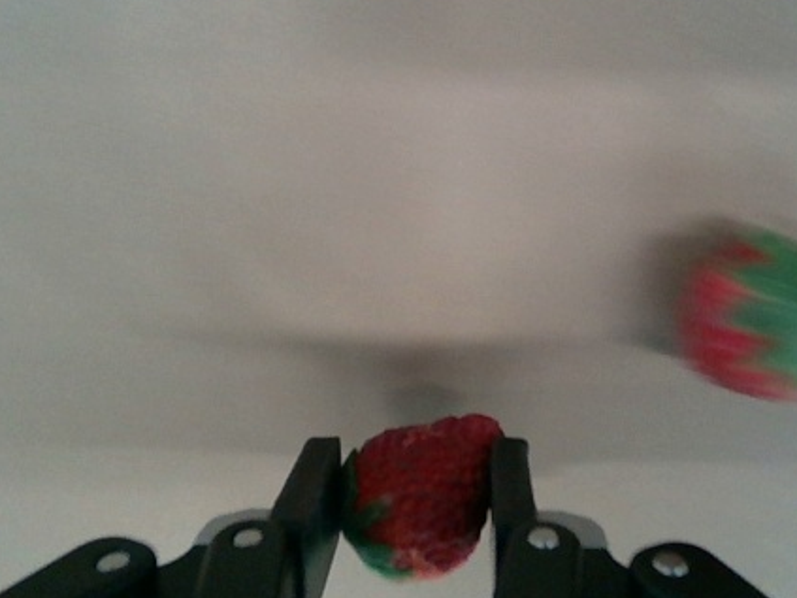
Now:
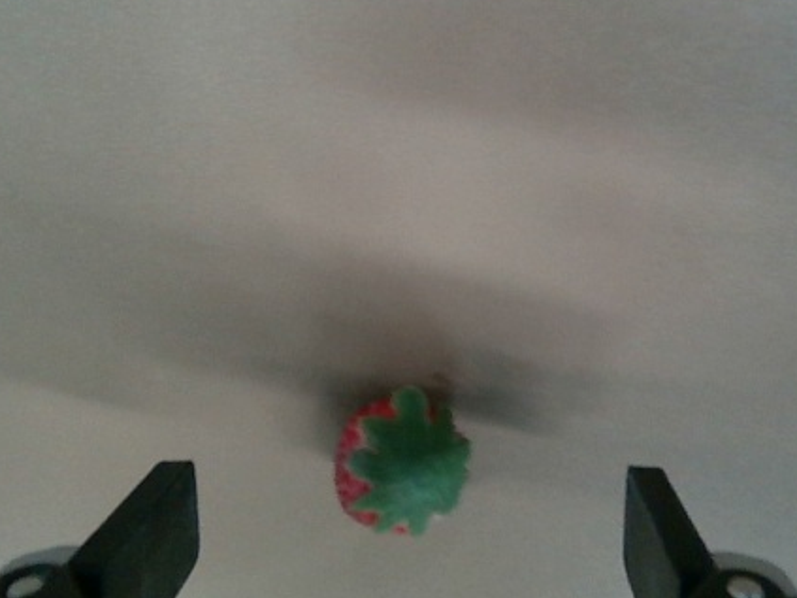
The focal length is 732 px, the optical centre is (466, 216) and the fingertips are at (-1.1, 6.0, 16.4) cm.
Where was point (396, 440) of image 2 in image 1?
[779, 280]
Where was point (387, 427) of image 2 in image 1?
[760, 267]
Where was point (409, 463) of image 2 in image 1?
out of view
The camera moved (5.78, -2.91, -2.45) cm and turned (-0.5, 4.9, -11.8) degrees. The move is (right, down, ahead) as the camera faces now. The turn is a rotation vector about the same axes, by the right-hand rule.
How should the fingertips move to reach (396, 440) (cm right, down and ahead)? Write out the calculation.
In image 1: (779, 280)
Lens distortion: small
With the camera's turn undone = (779, 280) rotated by (0.5, -4.9, 11.8) degrees = (689, 326)
Shift in x = 689 − 396 = 293 px
Pixels from centre = 689 − 466 = 223 px
Depth = (focal length × move right − pixels from centre × move ahead) / shift = (732 × 5.78 − 223 × (-2.45)) / 293 = (4230.96 − (-546.35)) / 293 = 4777.31 / 293 = 16.3 cm
Right of the camera = (x − centre x) × depth / focal length = (396 − 466) × 16.3 / 732 = -1.6 cm
Down from the camera = (y − centre y) × depth / focal length = (440 − 216) × 16.3 / 732 = 5.0 cm
From the fingertips = (right, down, depth) − fingertips = (-1.6, 5.0, 16.3) − (-1.1, 6.0, 16.4) = (-0.5, -1.0, -0.1) cm
Would closing now pinch that exact spot? yes
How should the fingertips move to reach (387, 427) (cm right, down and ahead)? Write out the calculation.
In image 1: (760, 267)
Lens distortion: small
With the camera's turn undone = (760, 267) rotated by (0.5, -4.9, 11.8) degrees = (674, 310)
Shift in x = 674 − 387 = 287 px
Pixels from centre = 674 − 466 = 208 px
Depth = (focal length × move right − pixels from centre × move ahead) / shift = (732 × 5.78 − 208 × (-2.45)) / 287 = (4230.96 − (-509.6)) / 287 = 4740.56 / 287 = 16.5 cm
Right of the camera = (x − centre x) × depth / focal length = (387 − 466) × 16.5 / 732 = -1.8 cm
Down from the camera = (y − centre y) × depth / focal length = (427 − 216) × 16.5 / 732 = 4.8 cm
From the fingertips = (right, down, depth) − fingertips = (-1.8, 4.8, 16.5) − (-1.1, 6.0, 16.4) = (-0.7, -1.2, 0.1) cm
Would closing now pinch that exact spot? maybe
